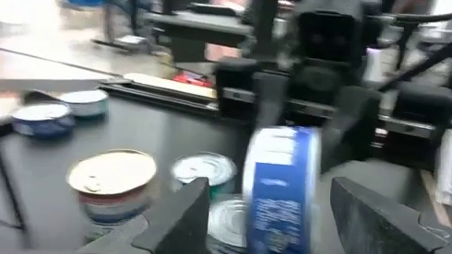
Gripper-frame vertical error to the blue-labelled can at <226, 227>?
Down: 5.8 in.
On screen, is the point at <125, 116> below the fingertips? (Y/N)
N.
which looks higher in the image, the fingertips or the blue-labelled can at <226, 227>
The fingertips.
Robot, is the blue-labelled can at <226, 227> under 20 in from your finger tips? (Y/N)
Y.
